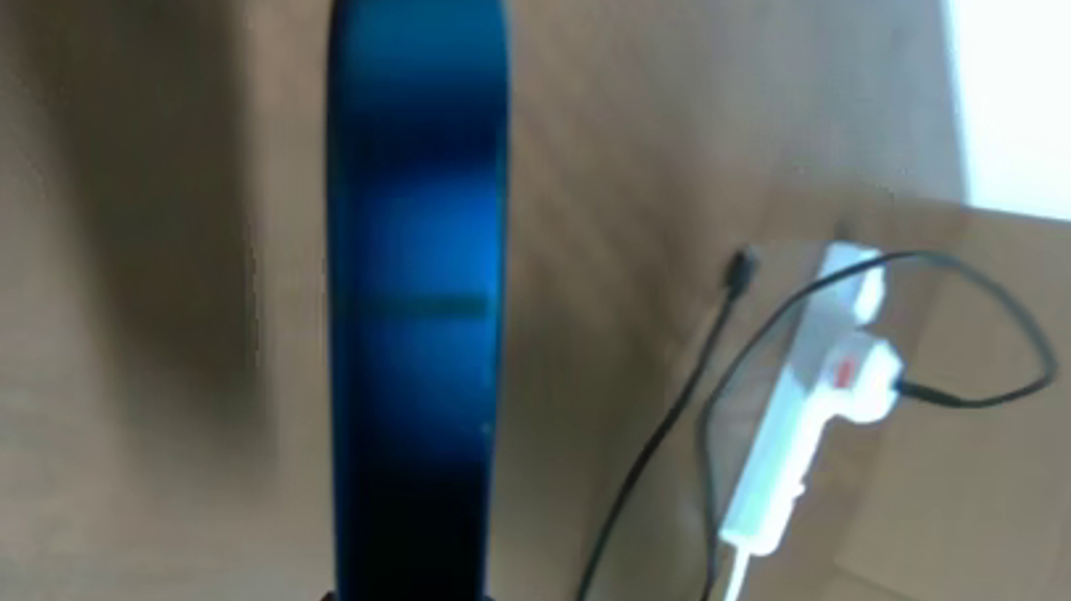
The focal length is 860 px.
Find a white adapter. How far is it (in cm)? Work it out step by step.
Position in the image: (842, 370)
Edges: (774, 550), (882, 270)
Span in pixels = √((882 − 774)² + (550 − 270)²) = 300 px
Real span ≈ 19.4 cm
Depth = focal length × real span ÷ span in pixels = 860 × 19.4 ÷ 300 = 55.6 cm
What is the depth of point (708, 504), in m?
0.514
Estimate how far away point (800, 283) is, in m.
0.531
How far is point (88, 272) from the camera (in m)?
0.171
